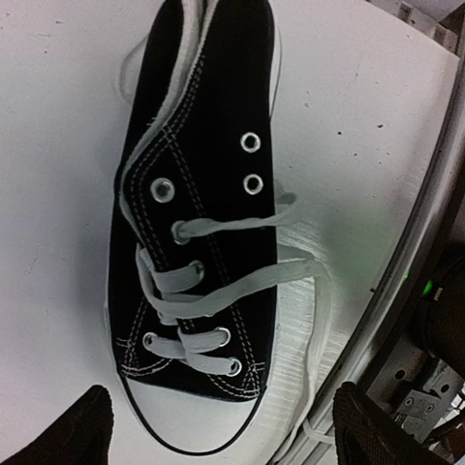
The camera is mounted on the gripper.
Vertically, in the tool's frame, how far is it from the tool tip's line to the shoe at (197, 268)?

1.6 cm up

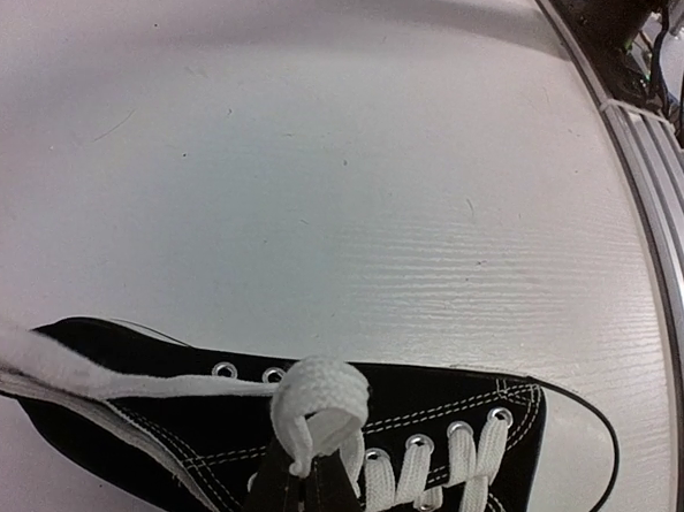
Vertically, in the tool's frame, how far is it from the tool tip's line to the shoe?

1.9 cm down

